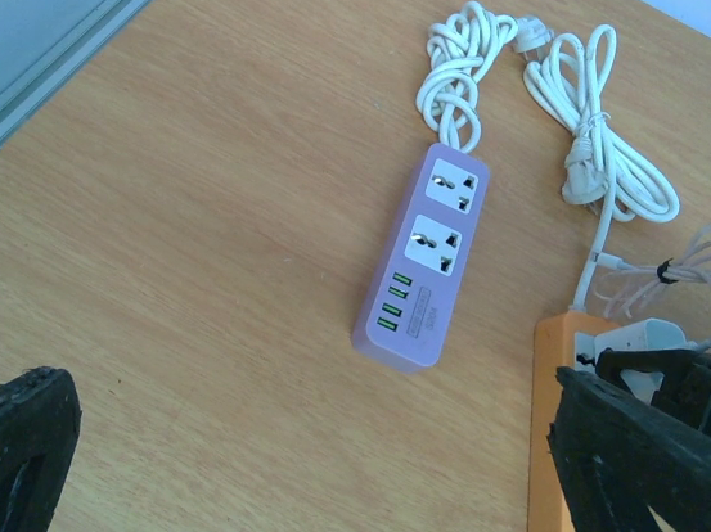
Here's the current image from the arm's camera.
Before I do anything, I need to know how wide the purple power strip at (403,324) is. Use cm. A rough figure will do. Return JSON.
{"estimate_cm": 5}

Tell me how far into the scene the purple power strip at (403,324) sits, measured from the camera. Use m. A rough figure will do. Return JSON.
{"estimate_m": 0.30}

